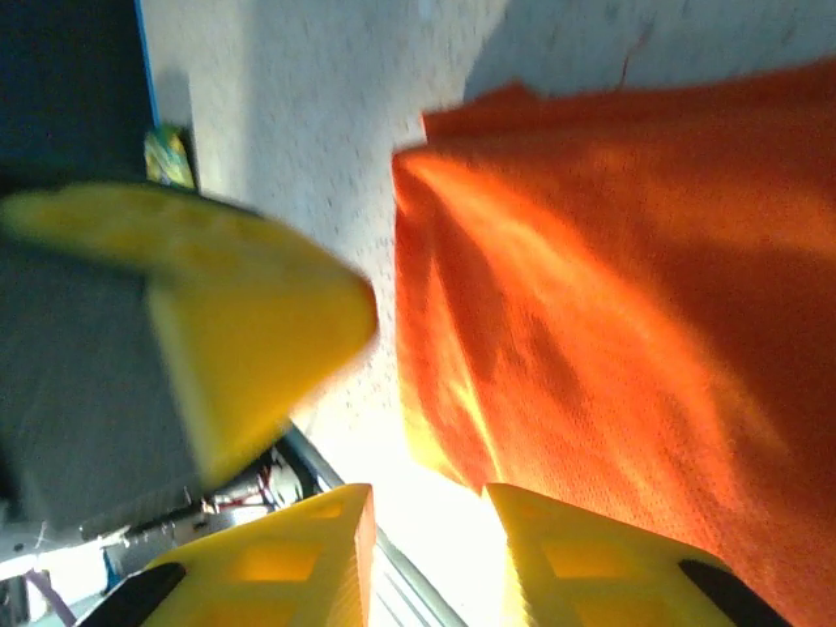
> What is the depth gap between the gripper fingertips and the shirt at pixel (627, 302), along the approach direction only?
0.033 m
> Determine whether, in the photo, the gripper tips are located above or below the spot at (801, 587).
above
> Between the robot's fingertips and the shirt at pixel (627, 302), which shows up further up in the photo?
the shirt at pixel (627, 302)
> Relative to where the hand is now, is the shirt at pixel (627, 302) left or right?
right
